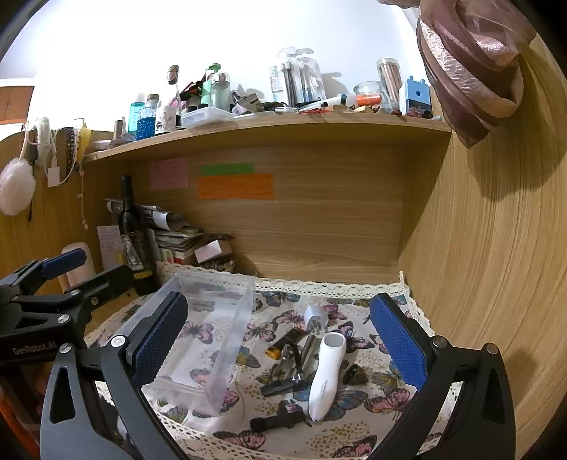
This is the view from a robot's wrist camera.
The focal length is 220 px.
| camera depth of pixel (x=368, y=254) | 51 cm. |
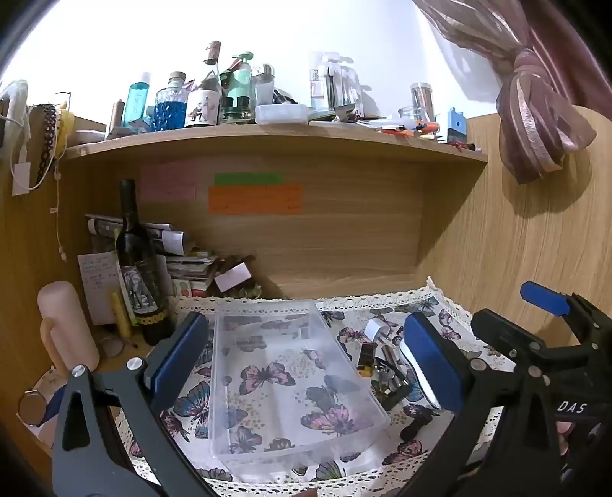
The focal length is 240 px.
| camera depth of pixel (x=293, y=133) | 27 cm. |
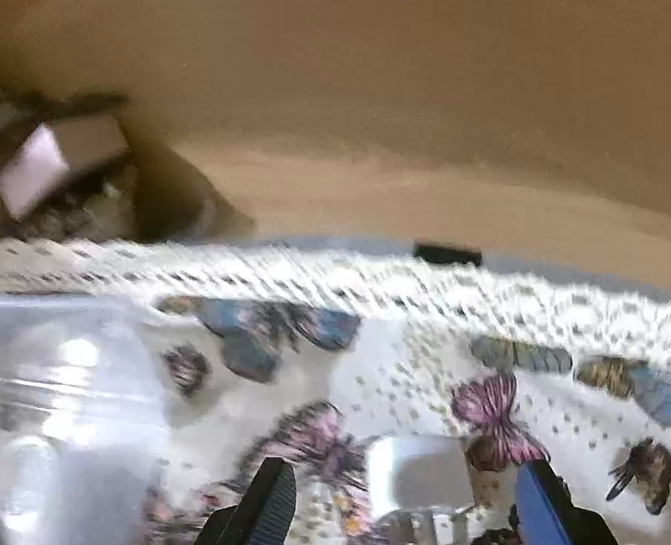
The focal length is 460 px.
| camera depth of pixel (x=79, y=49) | 27 cm. |
